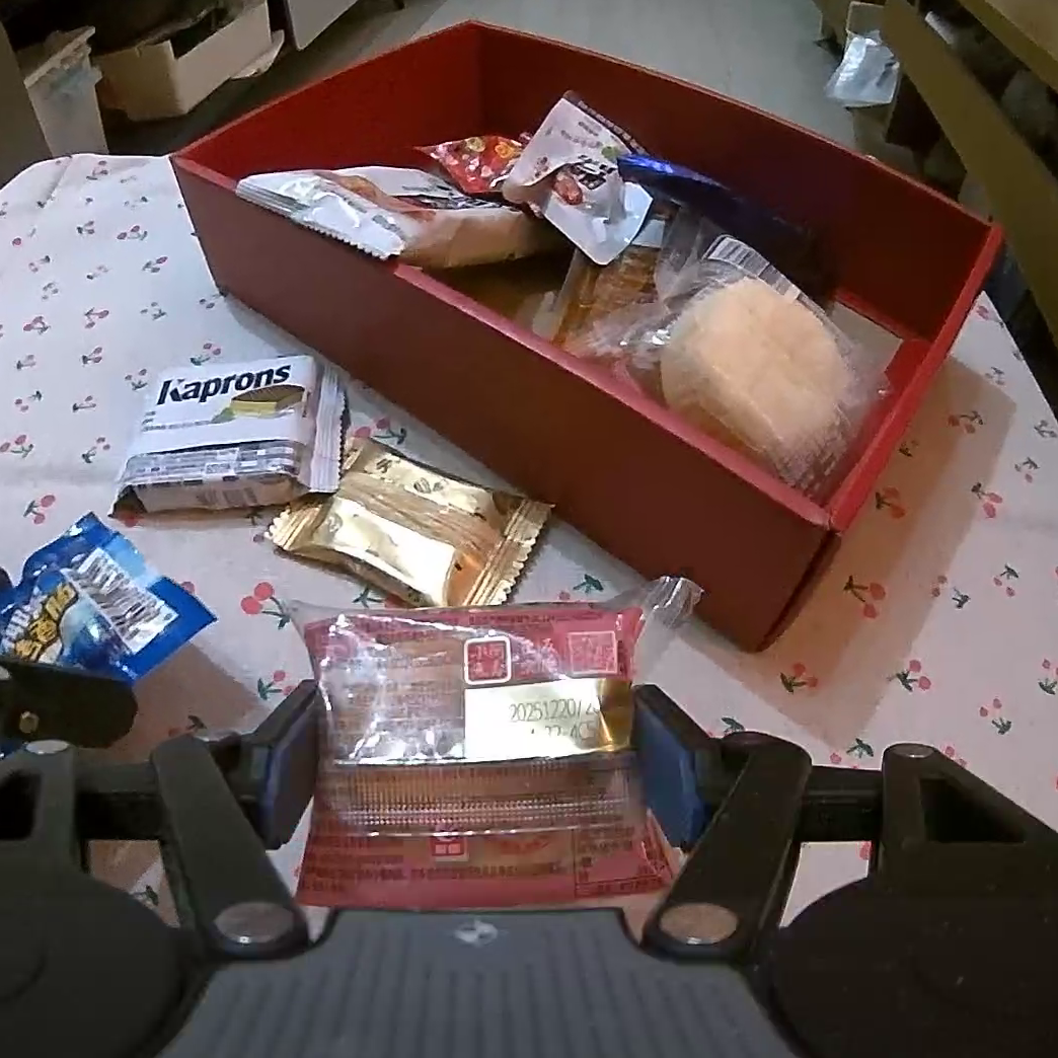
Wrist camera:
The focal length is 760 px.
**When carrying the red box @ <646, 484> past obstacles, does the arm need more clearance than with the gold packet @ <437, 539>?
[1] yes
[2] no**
[1]

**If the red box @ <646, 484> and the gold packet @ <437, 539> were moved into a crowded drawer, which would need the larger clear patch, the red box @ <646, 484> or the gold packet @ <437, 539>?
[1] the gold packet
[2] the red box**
[2]

